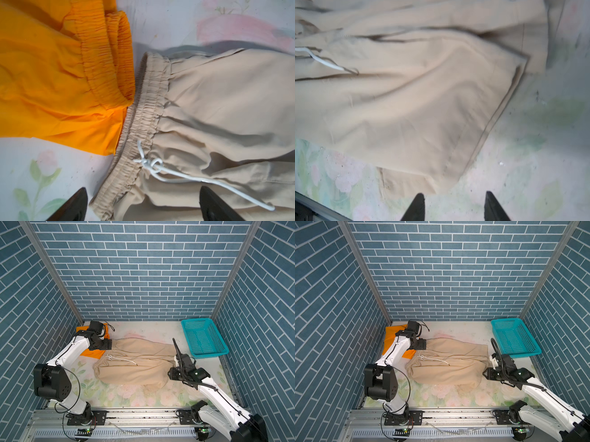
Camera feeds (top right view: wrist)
**Tell me how much farther the gripper must advance to line up with the beige leg hem at (468,158). Give it in cm. No need to be exact.**
about 8 cm

**In image terms, is the beige leg hem at (468,158) left of the end effector?**
no

